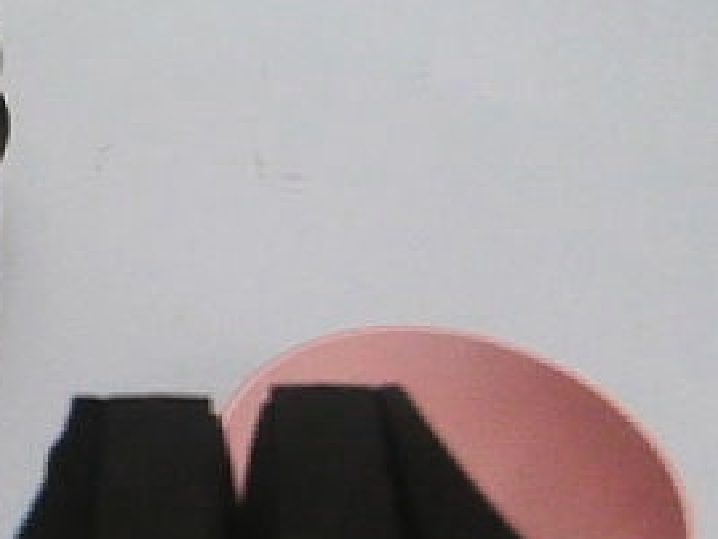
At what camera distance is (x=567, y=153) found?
2.177ft

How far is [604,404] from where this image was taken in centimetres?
42.2

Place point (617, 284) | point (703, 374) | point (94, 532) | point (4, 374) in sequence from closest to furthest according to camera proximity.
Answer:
point (94, 532), point (4, 374), point (703, 374), point (617, 284)

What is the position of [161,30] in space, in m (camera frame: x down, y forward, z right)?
(-0.135, 0.730, -0.111)

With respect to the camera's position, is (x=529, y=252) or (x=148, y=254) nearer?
(x=148, y=254)

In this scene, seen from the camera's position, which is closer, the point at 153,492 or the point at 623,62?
the point at 153,492

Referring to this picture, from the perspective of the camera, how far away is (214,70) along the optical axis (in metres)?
0.70

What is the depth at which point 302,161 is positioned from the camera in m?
0.63

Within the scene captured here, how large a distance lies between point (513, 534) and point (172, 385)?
41.0 cm

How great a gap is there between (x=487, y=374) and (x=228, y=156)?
0.768 feet

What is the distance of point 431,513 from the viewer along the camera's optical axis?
92mm

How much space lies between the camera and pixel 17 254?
0.54 metres

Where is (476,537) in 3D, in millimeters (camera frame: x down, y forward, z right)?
(17, 89, 7)

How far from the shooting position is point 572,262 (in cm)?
59.0

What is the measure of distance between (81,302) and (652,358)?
22.7 cm

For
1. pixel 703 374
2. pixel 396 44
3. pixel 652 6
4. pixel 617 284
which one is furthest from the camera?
pixel 652 6

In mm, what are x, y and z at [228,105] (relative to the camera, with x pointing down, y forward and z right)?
(-84, 667, -67)

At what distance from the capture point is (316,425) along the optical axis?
0.341 ft

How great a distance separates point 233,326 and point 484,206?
152mm

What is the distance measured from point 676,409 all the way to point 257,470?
0.44 metres

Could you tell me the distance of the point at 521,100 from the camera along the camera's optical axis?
0.70 meters

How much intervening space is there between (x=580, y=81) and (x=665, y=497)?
1.231 feet
